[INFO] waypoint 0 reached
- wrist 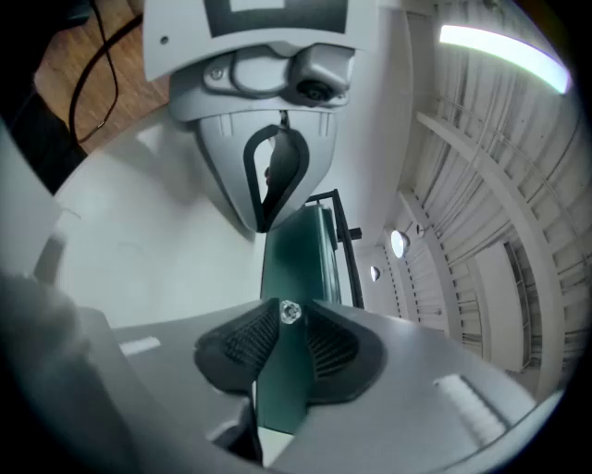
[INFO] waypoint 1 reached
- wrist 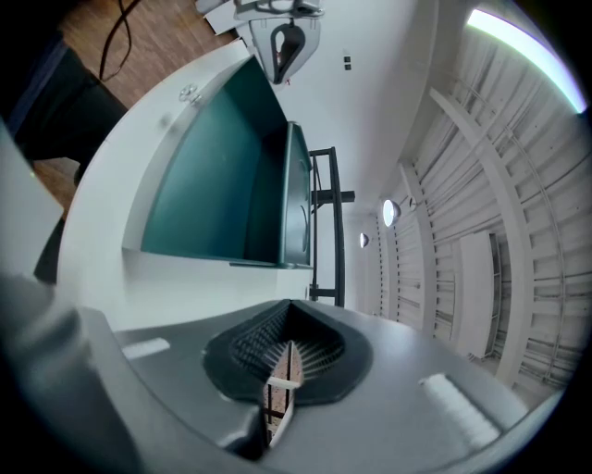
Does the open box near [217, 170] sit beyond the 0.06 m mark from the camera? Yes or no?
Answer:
yes
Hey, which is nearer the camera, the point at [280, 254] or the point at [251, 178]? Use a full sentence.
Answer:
Weighing the point at [280, 254] against the point at [251, 178] for camera distance, the nearer is the point at [280, 254].
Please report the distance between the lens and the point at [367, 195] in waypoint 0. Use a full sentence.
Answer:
From the lens, the point at [367, 195] in waypoint 0 is about 2.501 m away.
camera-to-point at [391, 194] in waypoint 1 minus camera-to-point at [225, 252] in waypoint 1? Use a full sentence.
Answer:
The depth of the point at [391, 194] in waypoint 1 exceeds that of the point at [225, 252] in waypoint 1 by 2.865 m.
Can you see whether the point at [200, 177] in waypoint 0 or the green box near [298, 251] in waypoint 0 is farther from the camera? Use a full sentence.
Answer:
Comparing the green box near [298, 251] in waypoint 0 and the point at [200, 177] in waypoint 0, the more distant object is the green box near [298, 251] in waypoint 0.
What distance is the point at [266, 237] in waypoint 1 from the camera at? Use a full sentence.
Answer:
The distance from the camera to the point at [266, 237] in waypoint 1 comes out to 0.163 m.
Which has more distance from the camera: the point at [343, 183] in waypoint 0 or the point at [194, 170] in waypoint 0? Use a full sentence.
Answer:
In terms of distance to the camera, between the point at [194, 170] in waypoint 0 and the point at [343, 183] in waypoint 0 the larger belongs to the point at [343, 183] in waypoint 0.
